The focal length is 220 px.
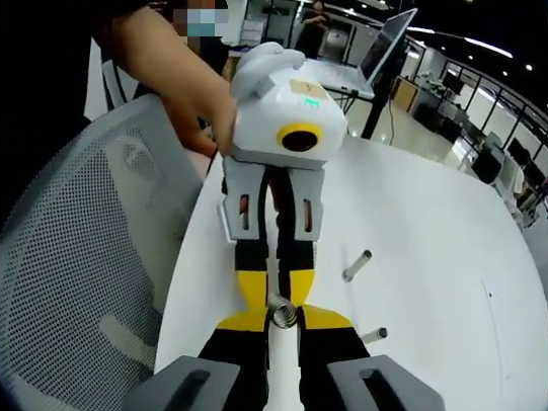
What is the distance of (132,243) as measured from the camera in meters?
0.204

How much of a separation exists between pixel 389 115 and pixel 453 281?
13.044ft

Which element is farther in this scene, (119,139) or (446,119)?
(446,119)

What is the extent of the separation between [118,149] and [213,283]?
0.632 ft

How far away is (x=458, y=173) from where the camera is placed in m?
0.590

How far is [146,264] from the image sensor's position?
218 mm

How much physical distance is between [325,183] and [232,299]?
0.265 meters

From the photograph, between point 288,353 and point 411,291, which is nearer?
point 288,353

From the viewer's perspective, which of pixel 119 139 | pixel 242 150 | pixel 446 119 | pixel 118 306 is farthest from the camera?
pixel 446 119

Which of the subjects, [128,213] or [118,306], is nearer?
[118,306]

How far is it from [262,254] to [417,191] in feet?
1.507

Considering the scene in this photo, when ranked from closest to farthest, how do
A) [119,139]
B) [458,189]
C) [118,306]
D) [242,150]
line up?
[242,150] < [118,306] < [119,139] < [458,189]

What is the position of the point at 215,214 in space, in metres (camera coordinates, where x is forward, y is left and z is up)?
(0.305, 0.085, -0.012)

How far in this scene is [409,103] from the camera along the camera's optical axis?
12.054ft

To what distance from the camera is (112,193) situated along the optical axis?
184 millimetres

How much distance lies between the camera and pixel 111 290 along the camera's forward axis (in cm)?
16.3

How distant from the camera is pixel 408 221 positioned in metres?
0.356

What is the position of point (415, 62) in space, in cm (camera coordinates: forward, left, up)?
(366.0, -358.4, 374.4)

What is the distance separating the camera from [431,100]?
130.40 inches

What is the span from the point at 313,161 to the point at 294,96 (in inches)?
2.23

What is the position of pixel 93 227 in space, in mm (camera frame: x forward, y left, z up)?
(158, 180, -19)

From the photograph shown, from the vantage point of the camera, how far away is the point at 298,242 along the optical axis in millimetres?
162
